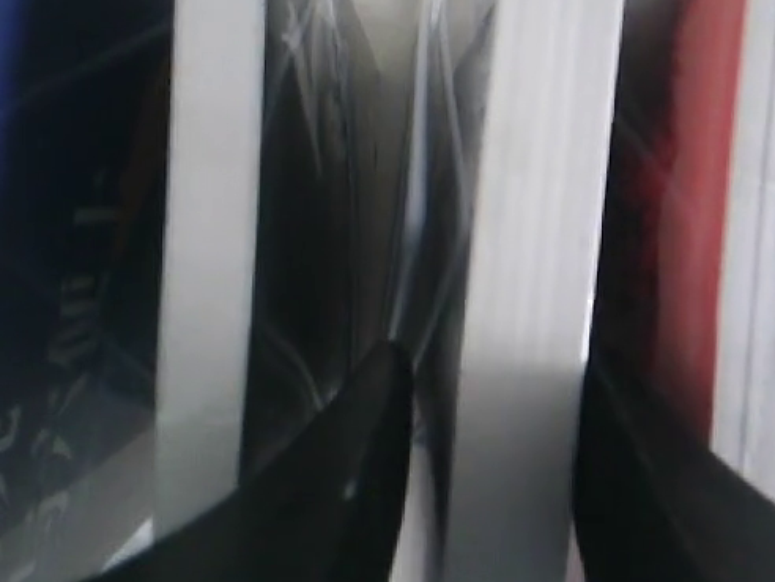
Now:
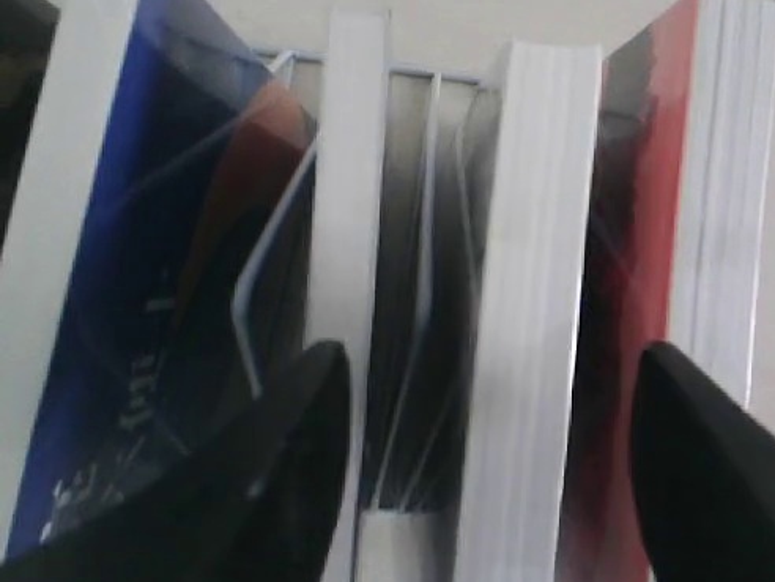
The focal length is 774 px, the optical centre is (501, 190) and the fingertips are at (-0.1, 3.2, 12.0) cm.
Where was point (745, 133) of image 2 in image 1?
out of view
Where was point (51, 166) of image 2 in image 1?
out of view
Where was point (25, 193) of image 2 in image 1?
out of view
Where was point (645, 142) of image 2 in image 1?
[690, 0]
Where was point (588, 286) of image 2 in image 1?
[611, 195]
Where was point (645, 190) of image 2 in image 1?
[690, 63]
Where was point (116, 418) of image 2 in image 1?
[44, 353]
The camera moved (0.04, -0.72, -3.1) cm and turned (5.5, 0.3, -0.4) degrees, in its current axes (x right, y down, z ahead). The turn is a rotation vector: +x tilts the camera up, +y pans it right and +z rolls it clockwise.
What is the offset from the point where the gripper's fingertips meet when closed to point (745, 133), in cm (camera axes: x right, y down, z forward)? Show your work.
Same point in image 1: out of view, so can't triangulate
Estimated depth: about 14.3 cm
Right of the camera = (x - centre x) * depth / focal length = (745 - 501) * 14.3 / 774 = 4.5 cm
Down from the camera = (y - centre y) * depth / focal length = (133 - 190) * 14.3 / 774 = -1.1 cm
From the fingertips = (right, down, depth) - fingertips = (4.5, -1.1, 14.3) - (-0.1, 3.2, 12.0) = (4.6, -4.3, 2.3) cm
Would closing now pinch that exact spot? no
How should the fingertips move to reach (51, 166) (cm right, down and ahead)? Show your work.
Same point in image 1: out of view, so can't triangulate
Estimated depth: about 13.1 cm
Right of the camera = (x - centre x) * depth / focal length = (51 - 501) * 13.1 / 774 = -7.6 cm
Down from the camera = (y - centre y) * depth / focal length = (166 - 190) * 13.1 / 774 = -0.4 cm
From the fingertips = (right, down, depth) - fingertips = (-7.6, -0.4, 13.1) - (-0.1, 3.2, 12.0) = (-7.5, -3.6, 1.1) cm
Would closing now pinch that exact spot? no
